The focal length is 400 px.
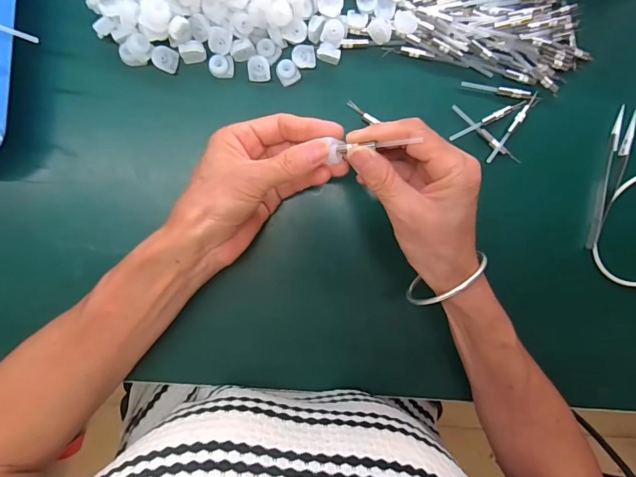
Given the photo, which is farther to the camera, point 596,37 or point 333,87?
point 596,37

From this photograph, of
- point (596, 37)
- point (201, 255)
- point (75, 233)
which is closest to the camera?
point (201, 255)

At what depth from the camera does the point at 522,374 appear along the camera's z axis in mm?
278

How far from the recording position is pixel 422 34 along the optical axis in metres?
0.317

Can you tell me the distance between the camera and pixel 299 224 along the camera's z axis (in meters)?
0.331

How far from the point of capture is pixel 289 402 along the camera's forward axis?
28.1cm

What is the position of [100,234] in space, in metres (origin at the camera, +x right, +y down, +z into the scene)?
(-0.171, -0.003, 0.324)

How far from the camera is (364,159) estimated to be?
0.843ft

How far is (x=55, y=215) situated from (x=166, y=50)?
0.510 ft

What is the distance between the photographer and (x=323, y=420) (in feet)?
0.870

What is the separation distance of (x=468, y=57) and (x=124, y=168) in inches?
11.41

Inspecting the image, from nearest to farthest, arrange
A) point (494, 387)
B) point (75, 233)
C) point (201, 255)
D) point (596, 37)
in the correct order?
point (201, 255) < point (494, 387) < point (75, 233) < point (596, 37)

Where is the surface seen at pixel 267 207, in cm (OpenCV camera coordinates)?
(-3.8, -2.4, 30.7)

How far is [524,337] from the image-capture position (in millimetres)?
398

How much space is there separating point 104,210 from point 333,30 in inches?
8.86

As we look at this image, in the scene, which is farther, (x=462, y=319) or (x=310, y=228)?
(x=310, y=228)

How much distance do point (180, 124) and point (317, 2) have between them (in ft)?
0.463

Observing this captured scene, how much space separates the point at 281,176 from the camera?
0.262m

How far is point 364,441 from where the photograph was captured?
0.249 metres

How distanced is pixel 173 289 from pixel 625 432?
5.034 feet

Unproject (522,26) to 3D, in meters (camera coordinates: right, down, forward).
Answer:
(0.165, -0.170, 0.310)

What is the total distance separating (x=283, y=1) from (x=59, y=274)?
0.890ft
